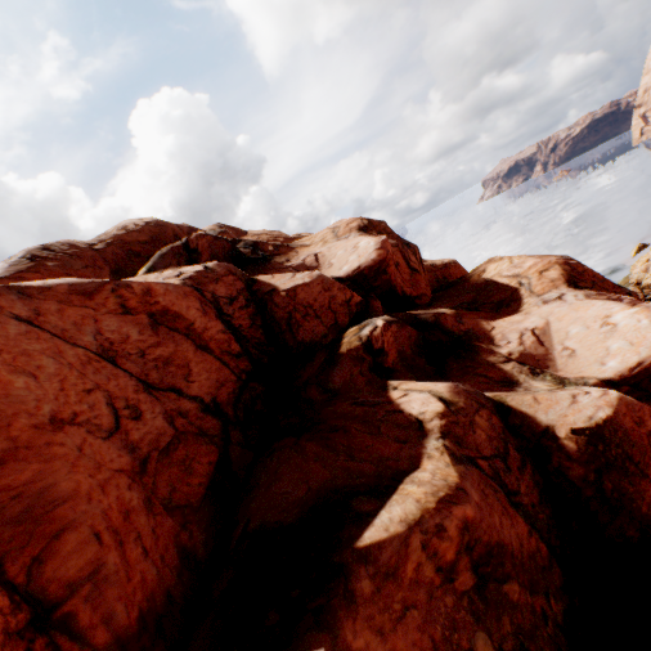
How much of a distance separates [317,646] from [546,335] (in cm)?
1882

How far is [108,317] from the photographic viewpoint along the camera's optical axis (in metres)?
17.5

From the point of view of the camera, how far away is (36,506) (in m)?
9.93

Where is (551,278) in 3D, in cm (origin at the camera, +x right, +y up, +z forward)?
(1343, 272, 2409)

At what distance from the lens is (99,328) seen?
54.9ft

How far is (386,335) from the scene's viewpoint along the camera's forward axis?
19.7 meters

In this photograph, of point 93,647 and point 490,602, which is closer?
point 93,647

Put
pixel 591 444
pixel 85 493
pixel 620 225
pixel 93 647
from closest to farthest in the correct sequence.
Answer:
pixel 93 647 < pixel 85 493 < pixel 591 444 < pixel 620 225

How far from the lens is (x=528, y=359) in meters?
19.5

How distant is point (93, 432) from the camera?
42.6ft

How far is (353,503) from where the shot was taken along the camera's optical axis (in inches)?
425

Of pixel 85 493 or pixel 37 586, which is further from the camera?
pixel 85 493

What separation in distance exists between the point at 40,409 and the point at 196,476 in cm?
517

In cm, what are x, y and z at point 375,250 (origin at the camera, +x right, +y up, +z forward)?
(326, 476, 2681)

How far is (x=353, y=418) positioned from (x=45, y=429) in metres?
9.76

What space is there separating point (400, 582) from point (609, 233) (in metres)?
84.6

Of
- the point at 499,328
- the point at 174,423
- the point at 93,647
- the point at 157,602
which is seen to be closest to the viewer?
the point at 93,647

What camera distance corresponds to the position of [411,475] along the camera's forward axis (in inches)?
467

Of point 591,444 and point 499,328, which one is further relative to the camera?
point 499,328

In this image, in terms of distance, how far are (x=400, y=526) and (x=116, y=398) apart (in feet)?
35.7

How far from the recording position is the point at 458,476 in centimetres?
1140

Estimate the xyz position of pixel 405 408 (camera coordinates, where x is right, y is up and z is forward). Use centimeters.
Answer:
(308, -318, 1529)

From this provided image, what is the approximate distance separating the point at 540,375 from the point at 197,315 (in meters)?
16.3
